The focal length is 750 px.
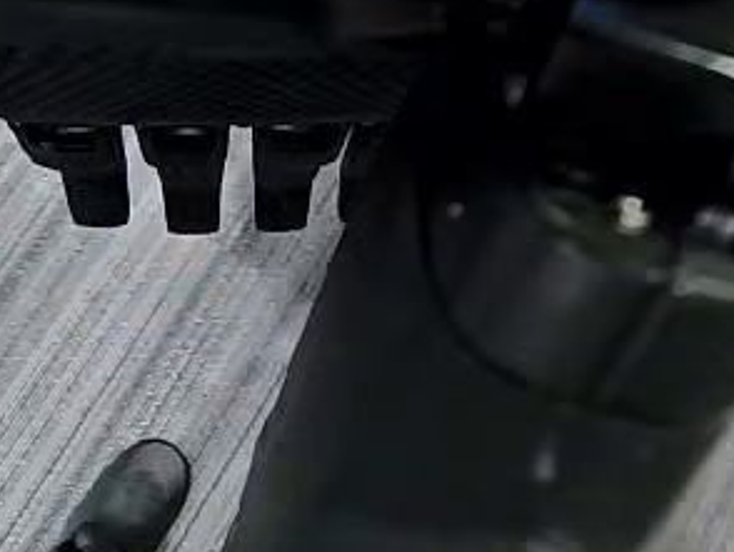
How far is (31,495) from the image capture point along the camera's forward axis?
0.56m

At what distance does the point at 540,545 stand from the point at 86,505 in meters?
0.55

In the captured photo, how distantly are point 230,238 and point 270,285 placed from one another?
5.5cm

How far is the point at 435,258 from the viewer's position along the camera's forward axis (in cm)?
6.4

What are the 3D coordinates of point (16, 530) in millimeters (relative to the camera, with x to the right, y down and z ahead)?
(-275, 201, 552)

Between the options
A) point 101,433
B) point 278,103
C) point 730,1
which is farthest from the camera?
point 101,433

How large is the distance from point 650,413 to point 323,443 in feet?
0.10

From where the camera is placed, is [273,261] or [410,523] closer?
[410,523]

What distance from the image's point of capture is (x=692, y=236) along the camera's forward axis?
0.06m

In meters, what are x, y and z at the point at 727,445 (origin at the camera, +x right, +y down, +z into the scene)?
(0.307, 0.149, 0.706)

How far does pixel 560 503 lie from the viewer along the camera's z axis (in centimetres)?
6.8

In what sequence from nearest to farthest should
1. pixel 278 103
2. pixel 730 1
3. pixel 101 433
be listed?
pixel 730 1 → pixel 278 103 → pixel 101 433

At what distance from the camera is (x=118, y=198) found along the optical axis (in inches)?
5.49

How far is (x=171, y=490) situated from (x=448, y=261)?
0.56 meters

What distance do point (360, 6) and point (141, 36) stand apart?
0.061ft

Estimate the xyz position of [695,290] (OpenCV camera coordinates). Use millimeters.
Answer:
(22, 1, 57)

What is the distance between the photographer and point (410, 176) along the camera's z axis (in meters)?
0.07

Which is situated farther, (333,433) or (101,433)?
(101,433)

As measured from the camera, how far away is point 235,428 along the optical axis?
61.1cm

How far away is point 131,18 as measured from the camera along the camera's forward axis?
0.203 feet

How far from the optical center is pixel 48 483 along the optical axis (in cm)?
56.7

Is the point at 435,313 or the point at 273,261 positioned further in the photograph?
the point at 273,261

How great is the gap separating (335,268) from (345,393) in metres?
0.01
